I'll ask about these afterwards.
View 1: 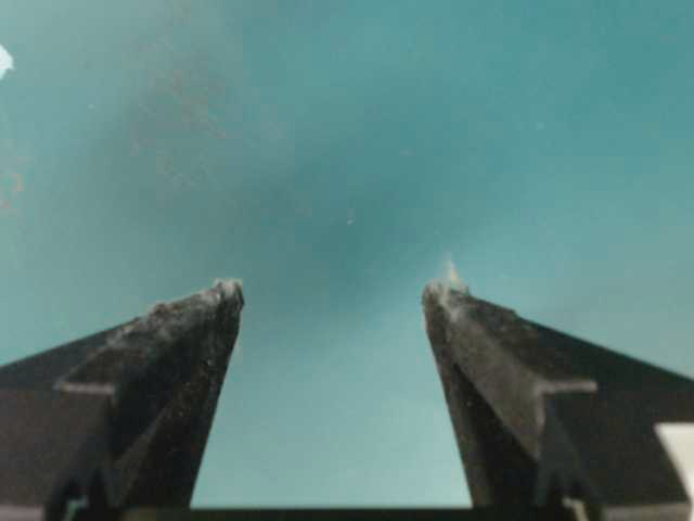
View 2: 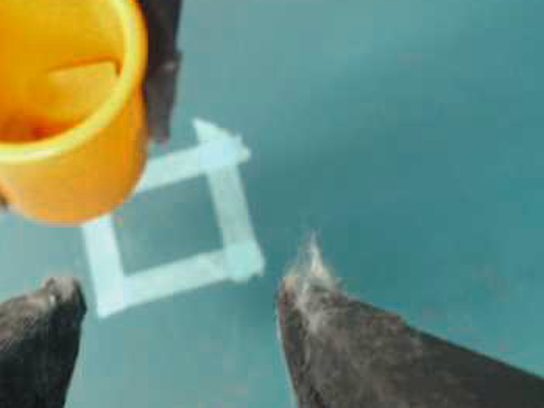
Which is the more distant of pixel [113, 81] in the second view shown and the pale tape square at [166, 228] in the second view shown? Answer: the pale tape square at [166, 228] in the second view shown
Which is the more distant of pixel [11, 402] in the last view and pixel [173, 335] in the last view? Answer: pixel [173, 335] in the last view
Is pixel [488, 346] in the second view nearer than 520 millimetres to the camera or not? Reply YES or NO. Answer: YES
